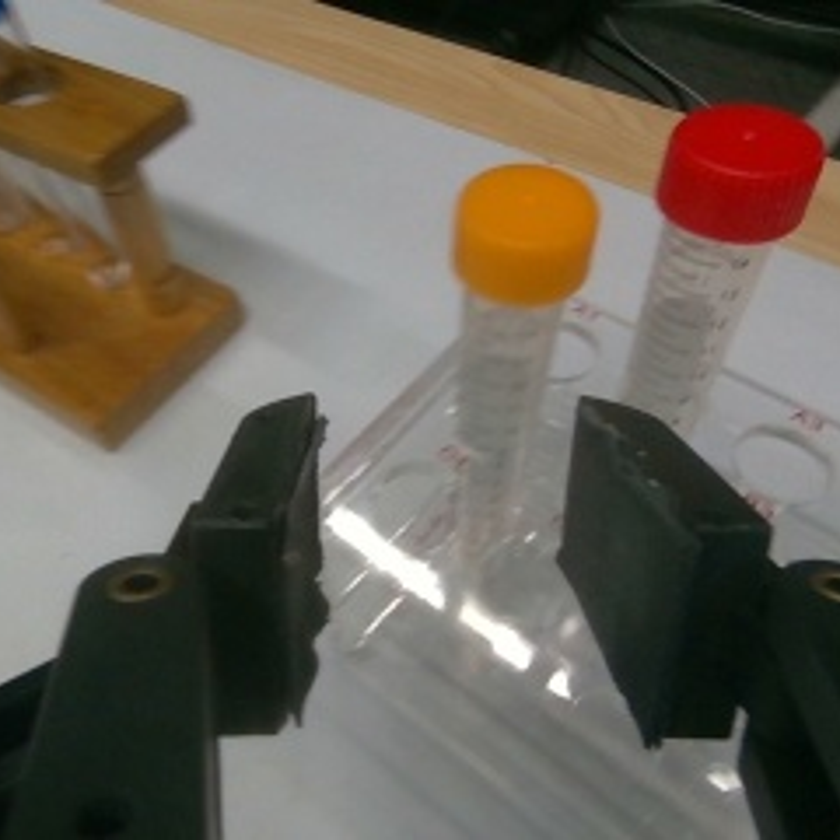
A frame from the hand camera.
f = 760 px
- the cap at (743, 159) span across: 0.019 m.
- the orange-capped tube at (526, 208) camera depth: 0.108 m.
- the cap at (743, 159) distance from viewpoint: 0.103 m.
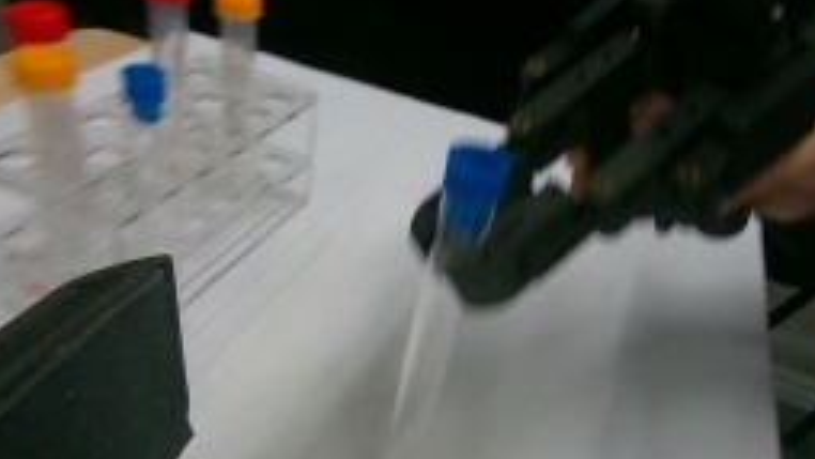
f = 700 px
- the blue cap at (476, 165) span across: 0.015 m.
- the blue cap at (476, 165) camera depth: 0.181 m.
